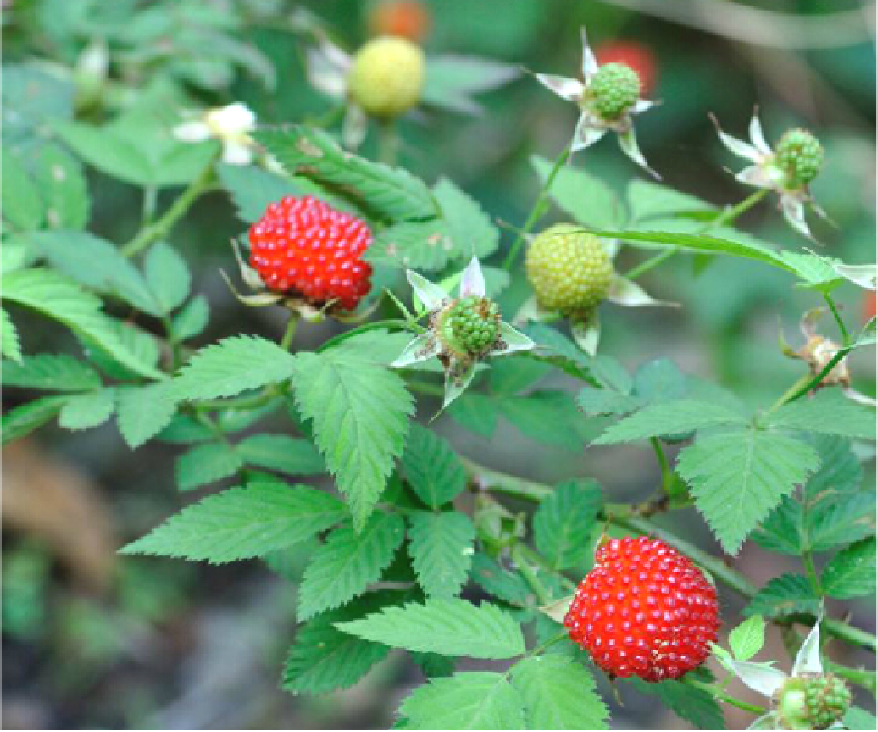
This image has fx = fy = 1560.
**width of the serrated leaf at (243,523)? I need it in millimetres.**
I'd put it at 11 mm.

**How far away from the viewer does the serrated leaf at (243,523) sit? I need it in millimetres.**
It's 229 mm away.

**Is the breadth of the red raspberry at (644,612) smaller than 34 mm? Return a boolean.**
True

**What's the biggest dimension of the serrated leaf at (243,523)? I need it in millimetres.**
Roughly 33 mm.

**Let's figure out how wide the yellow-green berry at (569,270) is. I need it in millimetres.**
My estimate is 14 mm.

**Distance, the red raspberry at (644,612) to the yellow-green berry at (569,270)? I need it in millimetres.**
About 66 mm apart.

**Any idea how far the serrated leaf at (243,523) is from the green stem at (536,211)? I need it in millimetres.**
Best guess: 76 mm.

